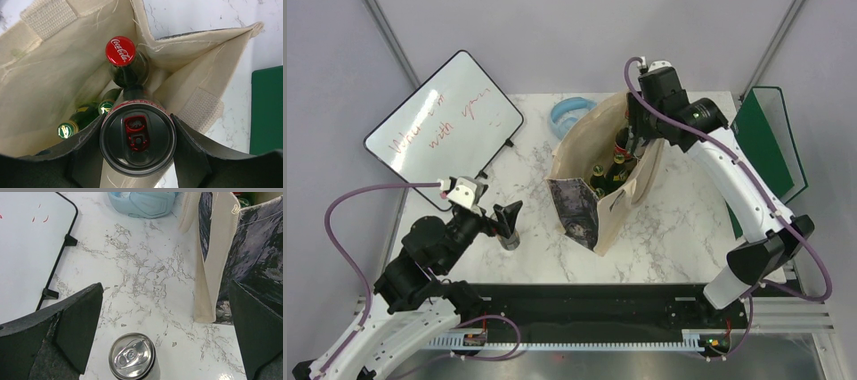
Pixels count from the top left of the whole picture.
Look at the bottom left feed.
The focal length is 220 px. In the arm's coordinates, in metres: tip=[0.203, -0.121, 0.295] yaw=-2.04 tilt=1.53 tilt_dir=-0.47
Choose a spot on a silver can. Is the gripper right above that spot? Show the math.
Silver can: pixel (131, 357)
Spot straight below the gripper: (164, 370)
Error right in the image: about -0.038 m
Error up in the image: about -0.011 m, after correcting for the viewing angle (in raw pixels, the point is above the landing spot)
Image right, in the arm's axes = (cos(yaw), sin(yaw)) = (cos(-2.04), sin(-2.04)) = (-0.452, -0.892)
Image up, in the arm's axes = (-sin(yaw), cos(yaw)) = (0.892, -0.452)
Move = error right * image right + error up * image up = -0.038 * (-0.452, -0.892) + (-0.011) * (0.892, -0.452) = (0.007, 0.039) m
Goal = tip + move = (0.203, -0.121) + (0.007, 0.039) = (0.210, -0.082) m
Distance to move = sqrt(0.007^2 + 0.039^2) = 0.040 m
Lined up (within 0.02 m)? 0.040 >= 0.02, so no
